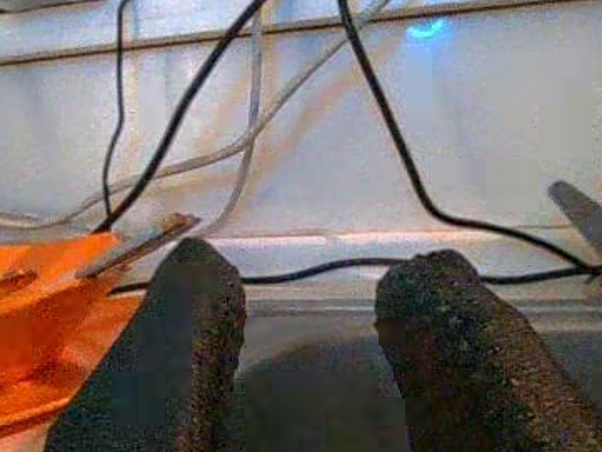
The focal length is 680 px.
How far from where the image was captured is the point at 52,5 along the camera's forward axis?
53.5cm

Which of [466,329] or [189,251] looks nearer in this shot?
[466,329]

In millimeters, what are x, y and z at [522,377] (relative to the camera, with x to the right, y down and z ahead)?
(23, 16, 71)

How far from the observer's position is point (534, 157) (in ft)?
1.56

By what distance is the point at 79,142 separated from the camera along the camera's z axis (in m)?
0.55

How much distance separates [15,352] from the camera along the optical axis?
337 millimetres

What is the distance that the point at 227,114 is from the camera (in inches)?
20.02

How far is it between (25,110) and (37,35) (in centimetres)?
6.3

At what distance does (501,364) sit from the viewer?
7.3cm

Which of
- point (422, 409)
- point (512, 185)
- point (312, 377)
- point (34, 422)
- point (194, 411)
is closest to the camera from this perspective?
point (194, 411)

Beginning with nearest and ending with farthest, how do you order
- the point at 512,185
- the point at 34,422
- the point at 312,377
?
the point at 34,422 → the point at 312,377 → the point at 512,185

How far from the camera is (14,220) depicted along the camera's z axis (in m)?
0.57

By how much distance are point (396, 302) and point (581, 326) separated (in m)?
0.35

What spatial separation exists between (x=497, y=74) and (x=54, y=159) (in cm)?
35.8

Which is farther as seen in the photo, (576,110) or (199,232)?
(199,232)

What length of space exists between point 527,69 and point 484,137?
0.05 m

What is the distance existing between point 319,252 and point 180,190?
122mm

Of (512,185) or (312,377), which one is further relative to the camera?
(512,185)

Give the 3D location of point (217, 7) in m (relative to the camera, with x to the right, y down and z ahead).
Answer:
(-0.063, -0.164, 0.501)

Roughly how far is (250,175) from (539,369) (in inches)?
17.78

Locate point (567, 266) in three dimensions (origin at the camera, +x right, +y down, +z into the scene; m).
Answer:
(0.183, 0.028, 0.470)

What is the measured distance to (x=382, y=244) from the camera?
0.50 metres

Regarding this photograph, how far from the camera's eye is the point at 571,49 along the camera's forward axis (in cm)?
45.9
